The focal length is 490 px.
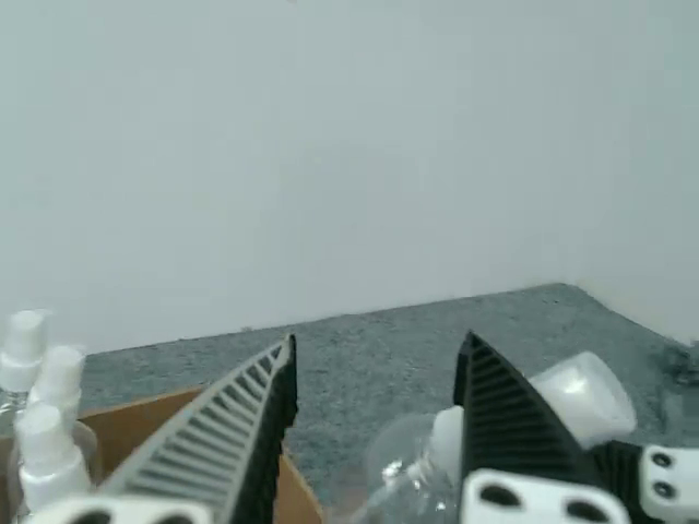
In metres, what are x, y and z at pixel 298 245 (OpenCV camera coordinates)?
(-0.056, -0.026, 0.544)

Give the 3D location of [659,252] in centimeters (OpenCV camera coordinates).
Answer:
(43.4, -2.2, 69.7)

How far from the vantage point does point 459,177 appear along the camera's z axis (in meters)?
0.573

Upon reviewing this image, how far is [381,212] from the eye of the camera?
1.832 feet

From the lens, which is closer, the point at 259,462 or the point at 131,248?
the point at 259,462

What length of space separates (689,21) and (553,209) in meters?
0.262

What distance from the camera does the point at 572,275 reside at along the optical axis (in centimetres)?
73.5

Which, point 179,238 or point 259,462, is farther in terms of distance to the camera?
point 179,238

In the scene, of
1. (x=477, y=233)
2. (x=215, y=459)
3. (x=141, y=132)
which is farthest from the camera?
(x=477, y=233)

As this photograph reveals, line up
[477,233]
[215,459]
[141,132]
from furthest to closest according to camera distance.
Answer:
[477,233], [141,132], [215,459]

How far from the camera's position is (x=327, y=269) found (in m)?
0.570

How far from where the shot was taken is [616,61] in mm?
573

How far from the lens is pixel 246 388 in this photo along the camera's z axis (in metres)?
0.106

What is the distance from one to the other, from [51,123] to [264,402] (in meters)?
0.409

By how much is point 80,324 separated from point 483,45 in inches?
19.51

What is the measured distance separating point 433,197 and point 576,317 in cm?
28.0

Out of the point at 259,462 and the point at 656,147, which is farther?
the point at 656,147

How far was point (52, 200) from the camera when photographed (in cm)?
43.6

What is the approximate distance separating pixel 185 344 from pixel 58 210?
184mm

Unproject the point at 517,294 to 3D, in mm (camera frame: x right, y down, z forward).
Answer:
(241, 37, 712)

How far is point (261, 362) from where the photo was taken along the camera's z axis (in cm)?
11.6

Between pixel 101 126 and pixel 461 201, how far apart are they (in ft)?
1.267

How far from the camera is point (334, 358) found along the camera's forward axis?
540 millimetres
